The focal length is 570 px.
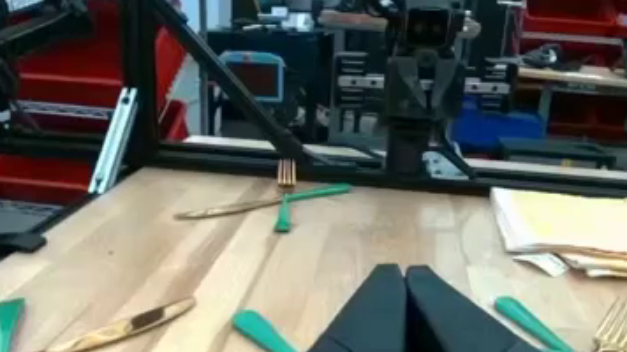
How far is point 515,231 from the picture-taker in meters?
0.60

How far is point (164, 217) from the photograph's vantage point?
2.073 feet

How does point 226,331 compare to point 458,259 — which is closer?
point 226,331

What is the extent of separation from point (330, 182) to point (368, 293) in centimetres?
67.5

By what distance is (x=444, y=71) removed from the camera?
56.6 centimetres

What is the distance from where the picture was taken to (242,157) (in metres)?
0.81

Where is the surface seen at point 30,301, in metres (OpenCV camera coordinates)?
(-0.222, 0.100, 0.457)

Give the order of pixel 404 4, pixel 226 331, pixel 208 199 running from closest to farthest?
pixel 226 331 < pixel 404 4 < pixel 208 199

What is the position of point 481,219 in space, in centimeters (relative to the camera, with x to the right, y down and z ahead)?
(20.1, 5.2, 66.6)

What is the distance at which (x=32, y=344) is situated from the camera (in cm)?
40.3

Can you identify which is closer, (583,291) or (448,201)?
(583,291)

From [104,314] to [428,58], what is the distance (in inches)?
15.02

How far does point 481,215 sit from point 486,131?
2172 millimetres

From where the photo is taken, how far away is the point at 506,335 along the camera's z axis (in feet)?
0.24

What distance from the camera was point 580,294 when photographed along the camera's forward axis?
0.50 meters

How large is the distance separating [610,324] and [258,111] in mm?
487

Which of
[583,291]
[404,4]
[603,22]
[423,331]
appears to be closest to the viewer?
[423,331]

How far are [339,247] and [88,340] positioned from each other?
0.26m

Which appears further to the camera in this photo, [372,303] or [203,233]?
[203,233]

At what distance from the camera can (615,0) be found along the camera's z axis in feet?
10.64

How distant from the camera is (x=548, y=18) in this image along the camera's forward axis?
3.22 meters

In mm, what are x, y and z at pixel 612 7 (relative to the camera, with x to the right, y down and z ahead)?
(1730, -974, 3208)

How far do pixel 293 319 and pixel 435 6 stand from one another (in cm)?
33.4
